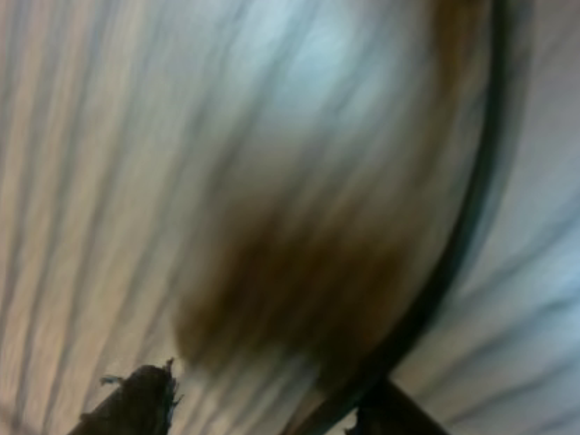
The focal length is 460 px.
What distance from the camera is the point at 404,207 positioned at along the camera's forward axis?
3.09 inches

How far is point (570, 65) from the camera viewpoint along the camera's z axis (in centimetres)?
6.5

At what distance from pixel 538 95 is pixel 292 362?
0.069 m

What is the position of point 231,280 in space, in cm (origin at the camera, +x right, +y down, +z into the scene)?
(-1.2, 1.3, 9.3)

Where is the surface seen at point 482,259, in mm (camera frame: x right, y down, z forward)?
(33, 7, 80)

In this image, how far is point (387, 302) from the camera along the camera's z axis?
8.7 centimetres

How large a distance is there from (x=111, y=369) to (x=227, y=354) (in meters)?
0.035

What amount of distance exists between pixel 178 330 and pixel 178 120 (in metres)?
0.049

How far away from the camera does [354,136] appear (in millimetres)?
75

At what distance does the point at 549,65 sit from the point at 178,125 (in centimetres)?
5.9

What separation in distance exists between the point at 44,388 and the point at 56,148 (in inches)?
2.94

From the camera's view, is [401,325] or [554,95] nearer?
[554,95]

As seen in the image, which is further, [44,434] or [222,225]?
[44,434]

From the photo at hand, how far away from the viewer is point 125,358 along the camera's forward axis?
0.363 ft

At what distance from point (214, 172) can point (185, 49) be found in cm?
2.2

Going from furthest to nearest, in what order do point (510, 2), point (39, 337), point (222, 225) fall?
point (39, 337) > point (222, 225) > point (510, 2)

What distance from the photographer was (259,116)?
7.7 centimetres

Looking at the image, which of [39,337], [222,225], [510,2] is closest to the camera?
[510,2]

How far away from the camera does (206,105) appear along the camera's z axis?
7.8 centimetres

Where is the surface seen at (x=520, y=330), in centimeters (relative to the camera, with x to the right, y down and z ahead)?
(4.2, 2.1, 8.4)

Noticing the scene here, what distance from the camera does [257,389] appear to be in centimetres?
10.5

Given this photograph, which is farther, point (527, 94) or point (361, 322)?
point (361, 322)

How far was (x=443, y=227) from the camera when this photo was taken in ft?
0.258
